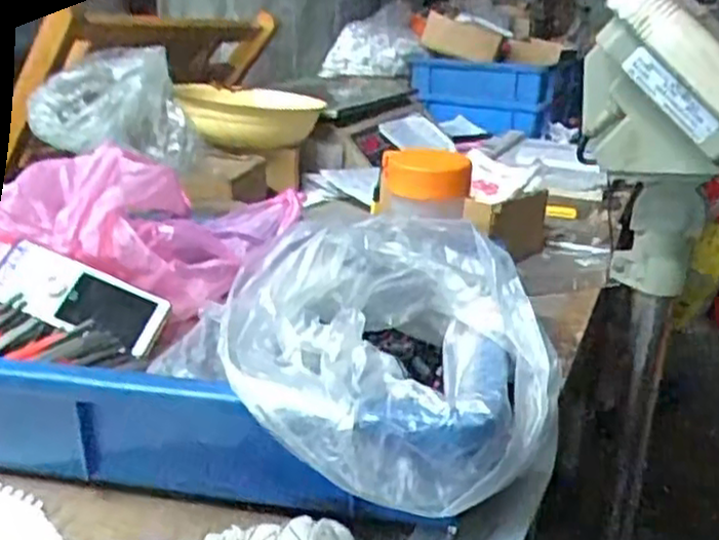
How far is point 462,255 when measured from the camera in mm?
481

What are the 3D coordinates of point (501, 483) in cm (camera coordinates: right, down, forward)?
(6.8, 10.2, 36.7)

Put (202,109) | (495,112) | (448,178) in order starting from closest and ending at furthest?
(448,178) → (202,109) → (495,112)

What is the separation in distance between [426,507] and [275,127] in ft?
2.087

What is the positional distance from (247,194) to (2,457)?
1.751ft

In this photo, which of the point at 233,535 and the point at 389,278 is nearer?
the point at 233,535

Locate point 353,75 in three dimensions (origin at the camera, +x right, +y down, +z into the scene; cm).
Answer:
(-1.2, -37.2, 146.5)

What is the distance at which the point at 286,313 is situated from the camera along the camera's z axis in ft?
1.390

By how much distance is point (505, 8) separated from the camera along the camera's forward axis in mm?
2128

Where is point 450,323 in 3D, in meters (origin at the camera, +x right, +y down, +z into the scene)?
(0.056, 0.033, 0.467)

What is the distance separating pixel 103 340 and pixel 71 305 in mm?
56

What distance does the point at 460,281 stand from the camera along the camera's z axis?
45.7 centimetres

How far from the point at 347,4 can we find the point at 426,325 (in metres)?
1.100

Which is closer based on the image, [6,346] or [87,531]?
[87,531]

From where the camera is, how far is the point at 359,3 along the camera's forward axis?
4.780 feet

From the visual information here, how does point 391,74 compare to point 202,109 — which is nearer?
point 202,109

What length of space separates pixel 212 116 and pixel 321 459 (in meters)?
0.606

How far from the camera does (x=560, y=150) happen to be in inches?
54.85

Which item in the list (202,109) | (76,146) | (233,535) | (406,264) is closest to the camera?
(233,535)

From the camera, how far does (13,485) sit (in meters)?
0.421

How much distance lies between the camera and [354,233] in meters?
0.467

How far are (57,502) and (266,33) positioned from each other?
0.971 metres

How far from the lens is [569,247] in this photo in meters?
0.843
